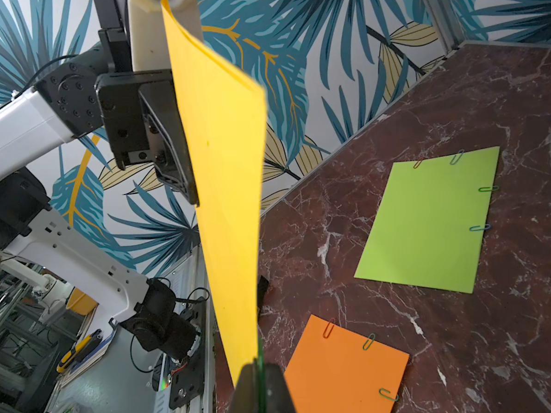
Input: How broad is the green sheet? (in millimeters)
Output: 151mm
